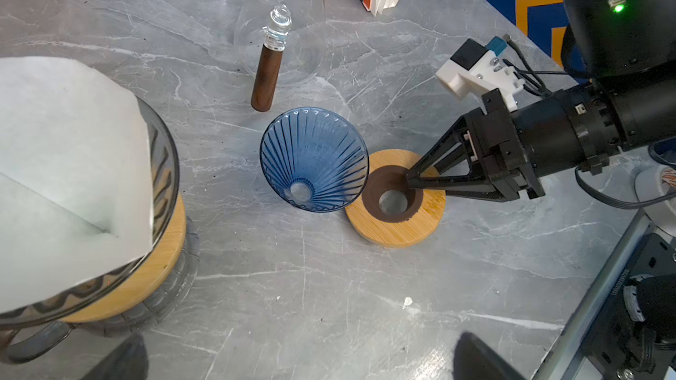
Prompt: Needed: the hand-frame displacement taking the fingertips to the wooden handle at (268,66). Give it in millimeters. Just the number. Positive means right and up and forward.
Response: [-30, 34, 258]

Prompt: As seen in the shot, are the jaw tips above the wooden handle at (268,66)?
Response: no

